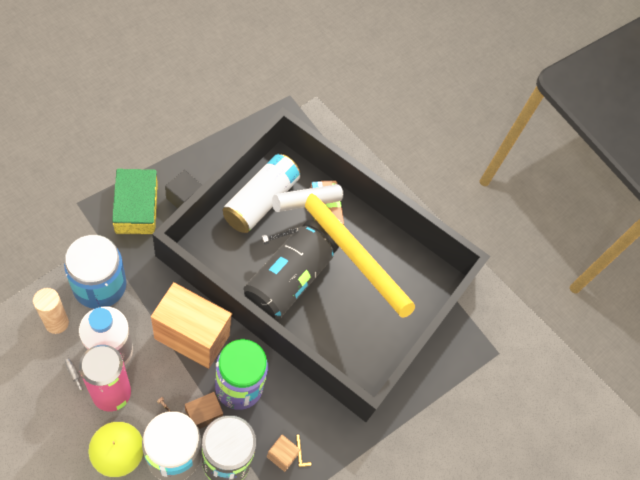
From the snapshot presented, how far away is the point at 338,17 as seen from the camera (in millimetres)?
2427

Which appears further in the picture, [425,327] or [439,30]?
[439,30]

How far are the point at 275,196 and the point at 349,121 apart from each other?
1.120m

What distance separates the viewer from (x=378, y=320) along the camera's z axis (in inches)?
47.34

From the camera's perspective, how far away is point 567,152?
7.585 ft

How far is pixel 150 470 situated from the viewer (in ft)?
3.435

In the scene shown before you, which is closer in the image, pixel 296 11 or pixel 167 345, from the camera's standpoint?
pixel 167 345

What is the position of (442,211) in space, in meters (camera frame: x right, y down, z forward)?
(0.333, -0.078, 2.167)

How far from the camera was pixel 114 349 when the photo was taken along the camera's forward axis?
998mm

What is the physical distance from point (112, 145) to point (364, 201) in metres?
1.059

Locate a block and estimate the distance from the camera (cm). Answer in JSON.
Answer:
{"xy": [204, 410], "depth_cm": 107.9}

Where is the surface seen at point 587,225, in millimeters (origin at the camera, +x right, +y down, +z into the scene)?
(742, -40, 2208)

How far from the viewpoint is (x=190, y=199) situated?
1.171 meters

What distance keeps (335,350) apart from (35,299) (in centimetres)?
42.5

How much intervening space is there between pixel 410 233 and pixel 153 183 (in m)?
0.409

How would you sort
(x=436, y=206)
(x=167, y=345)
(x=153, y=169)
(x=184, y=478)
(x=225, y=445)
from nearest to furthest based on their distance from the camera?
(x=225, y=445)
(x=184, y=478)
(x=167, y=345)
(x=153, y=169)
(x=436, y=206)

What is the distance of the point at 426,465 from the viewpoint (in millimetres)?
1117

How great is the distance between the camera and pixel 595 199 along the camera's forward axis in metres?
2.251
